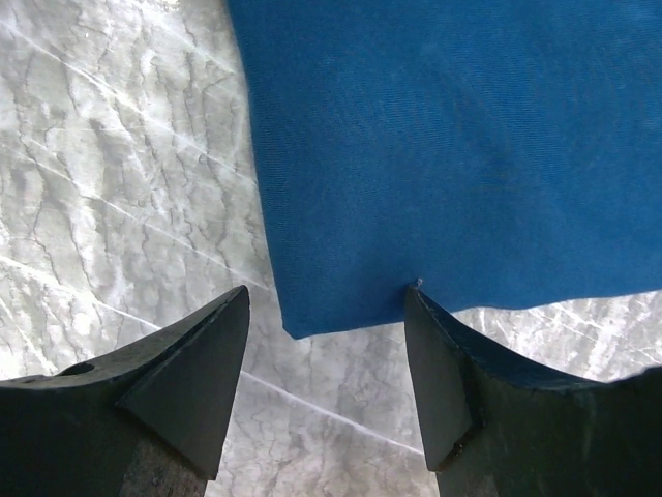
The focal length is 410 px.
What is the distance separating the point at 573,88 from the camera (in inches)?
5.57

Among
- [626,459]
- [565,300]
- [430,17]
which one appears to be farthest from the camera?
[565,300]

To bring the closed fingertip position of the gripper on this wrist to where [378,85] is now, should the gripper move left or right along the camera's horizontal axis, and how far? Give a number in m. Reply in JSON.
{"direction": "right", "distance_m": 0.018}

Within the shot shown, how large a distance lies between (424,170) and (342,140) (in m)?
0.032

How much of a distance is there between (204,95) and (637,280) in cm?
19.0

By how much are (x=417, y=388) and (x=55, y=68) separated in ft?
0.502

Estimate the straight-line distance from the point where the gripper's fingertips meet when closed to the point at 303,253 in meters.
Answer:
0.019

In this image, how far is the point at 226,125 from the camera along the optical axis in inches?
5.54

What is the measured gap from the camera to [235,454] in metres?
0.193

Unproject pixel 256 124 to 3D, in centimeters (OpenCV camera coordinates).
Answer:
(-2.9, -4.2, 14.0)

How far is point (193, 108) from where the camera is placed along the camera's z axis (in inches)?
5.42

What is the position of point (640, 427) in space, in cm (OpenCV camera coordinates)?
(2.7, 1.6, 3.6)

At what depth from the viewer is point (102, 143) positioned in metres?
0.139

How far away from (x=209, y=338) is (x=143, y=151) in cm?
7.6

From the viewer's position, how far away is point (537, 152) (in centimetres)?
15.0

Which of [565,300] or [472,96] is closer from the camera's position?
[472,96]

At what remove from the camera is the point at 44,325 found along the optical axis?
16.2cm

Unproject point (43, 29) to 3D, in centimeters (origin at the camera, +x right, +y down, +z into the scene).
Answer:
(-9.2, -6.8, 12.6)

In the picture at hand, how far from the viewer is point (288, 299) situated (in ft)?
0.538

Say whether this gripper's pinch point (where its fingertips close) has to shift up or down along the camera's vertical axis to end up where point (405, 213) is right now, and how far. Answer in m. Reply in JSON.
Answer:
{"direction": "up", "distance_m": 0.031}

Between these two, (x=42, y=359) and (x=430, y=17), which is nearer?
(x=430, y=17)

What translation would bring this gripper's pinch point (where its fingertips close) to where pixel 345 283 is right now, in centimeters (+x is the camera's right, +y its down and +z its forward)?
(0.8, -0.4, 1.4)

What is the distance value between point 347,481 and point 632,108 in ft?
0.681

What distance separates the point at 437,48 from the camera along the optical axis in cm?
13.3

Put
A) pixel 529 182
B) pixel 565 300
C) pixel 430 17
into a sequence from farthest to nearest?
pixel 565 300, pixel 529 182, pixel 430 17

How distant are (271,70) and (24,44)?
77 millimetres

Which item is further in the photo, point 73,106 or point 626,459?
point 73,106
